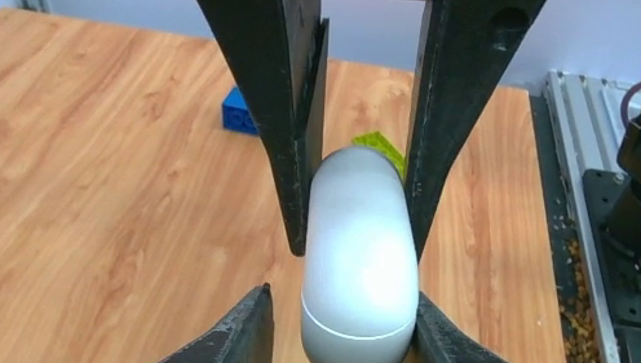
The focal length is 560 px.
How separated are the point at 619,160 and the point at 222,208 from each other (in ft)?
1.156

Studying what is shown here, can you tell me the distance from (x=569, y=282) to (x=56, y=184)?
48.8 centimetres

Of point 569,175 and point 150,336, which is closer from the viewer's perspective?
point 150,336

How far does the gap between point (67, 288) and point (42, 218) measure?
0.088 m

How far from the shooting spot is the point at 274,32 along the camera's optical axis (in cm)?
11.4

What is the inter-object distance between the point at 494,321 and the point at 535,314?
0.038 metres

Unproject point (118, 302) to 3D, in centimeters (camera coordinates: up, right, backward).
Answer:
(-9.6, -16.0, -44.1)

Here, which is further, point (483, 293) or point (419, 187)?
point (483, 293)

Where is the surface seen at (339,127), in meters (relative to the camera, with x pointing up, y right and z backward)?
(0.060, 0.022, -0.635)

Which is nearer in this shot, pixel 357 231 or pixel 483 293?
pixel 357 231

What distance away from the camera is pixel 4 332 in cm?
41.5

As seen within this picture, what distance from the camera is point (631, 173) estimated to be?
0.457 meters

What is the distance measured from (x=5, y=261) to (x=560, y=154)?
576 mm

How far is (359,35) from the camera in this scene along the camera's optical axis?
767 mm

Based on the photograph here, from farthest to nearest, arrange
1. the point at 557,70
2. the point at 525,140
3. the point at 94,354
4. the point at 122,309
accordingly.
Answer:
the point at 557,70, the point at 525,140, the point at 122,309, the point at 94,354

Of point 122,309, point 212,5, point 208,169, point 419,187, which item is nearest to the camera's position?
point 212,5

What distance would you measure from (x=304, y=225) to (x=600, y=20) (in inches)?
27.18

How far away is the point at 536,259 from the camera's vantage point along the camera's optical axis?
503 mm

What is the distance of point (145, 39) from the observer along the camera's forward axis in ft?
2.450

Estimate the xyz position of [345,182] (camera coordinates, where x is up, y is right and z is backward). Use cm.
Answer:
(-0.1, 0.6, -13.0)

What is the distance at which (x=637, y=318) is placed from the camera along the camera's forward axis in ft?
1.474

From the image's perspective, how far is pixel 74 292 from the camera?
0.447 metres

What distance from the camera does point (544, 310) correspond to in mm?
460
